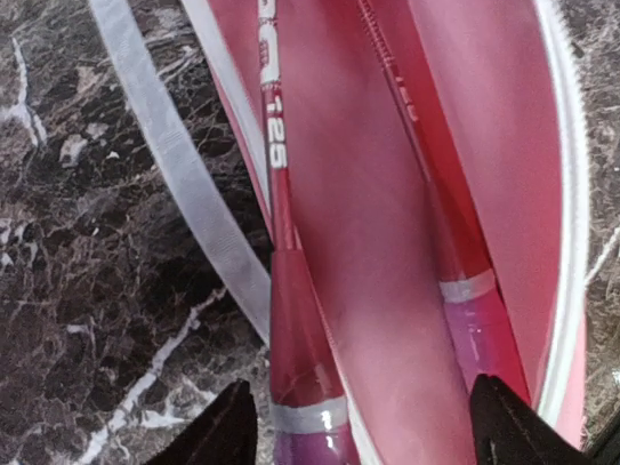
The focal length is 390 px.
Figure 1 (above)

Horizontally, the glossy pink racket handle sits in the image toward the right.
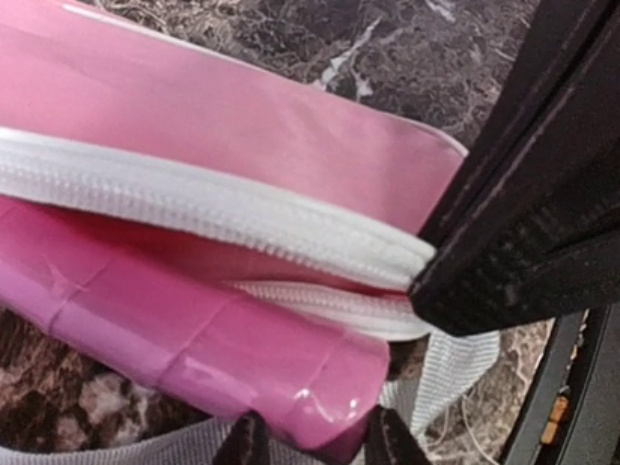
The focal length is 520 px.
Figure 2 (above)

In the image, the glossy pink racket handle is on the left.
